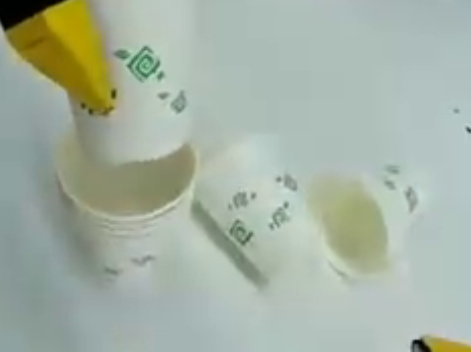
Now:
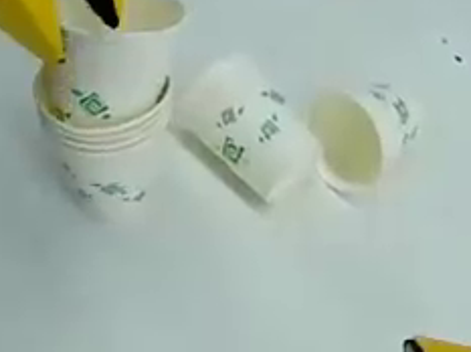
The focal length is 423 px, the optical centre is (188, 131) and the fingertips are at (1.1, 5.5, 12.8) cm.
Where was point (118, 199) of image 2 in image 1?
[125, 266]
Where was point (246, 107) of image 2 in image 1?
[259, 193]
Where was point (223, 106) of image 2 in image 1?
[236, 189]
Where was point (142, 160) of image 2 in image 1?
[152, 232]
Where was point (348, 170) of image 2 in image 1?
[354, 255]
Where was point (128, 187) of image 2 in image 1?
[135, 254]
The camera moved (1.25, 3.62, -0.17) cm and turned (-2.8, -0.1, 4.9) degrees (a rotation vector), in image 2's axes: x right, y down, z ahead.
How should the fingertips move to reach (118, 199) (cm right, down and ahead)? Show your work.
Same point in image 1: (125, 266)
Lens distortion: too large to triangulate
Depth by eye ≈ 25.4 cm
Right of the camera ≈ -4.3 cm
Down from the camera ≈ 4.2 cm
Offset = (right, down, depth) − fingertips = (-4.3, 4.2, 25.4) − (1.1, 5.5, 12.8) = (-5.4, -1.3, 12.6) cm
If I closed now, would that point be between the fingertips? no
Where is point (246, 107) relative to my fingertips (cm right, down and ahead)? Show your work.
Same point in image 1: (259, 193)
Lens distortion: small
Corrected for the turn = (259, 193) rotated by (2.8, 0.1, -4.9) degrees = (263, 166)
Shift in y = 166 − 107 = 59 px
Pixels from centre = 166 − 131 = 35 px
Depth = (focal length × move down − pixels from centre × move ahead) / shift = (423 × 3.62 − 35 × (-0.17)) / 59 = (1531.26 − (-5.95)) / 59 = 1537.21 / 59 = 26.1 cm
Right of the camera = (x − centre x) × depth / focal length = (246 − 188) × 26.1 / 423 = 3.6 cm
Down from the camera = (y − centre y) × depth / focal length = (107 − 131) × 26.1 / 423 = -1.5 cm
Offset = (right, down, depth) − fingertips = (3.6, -1.5, 26.1) − (1.1, 5.5, 12.8) = (2.5, -7.0, 13.3) cm
If I closed now, would that point be between the fingertips? no
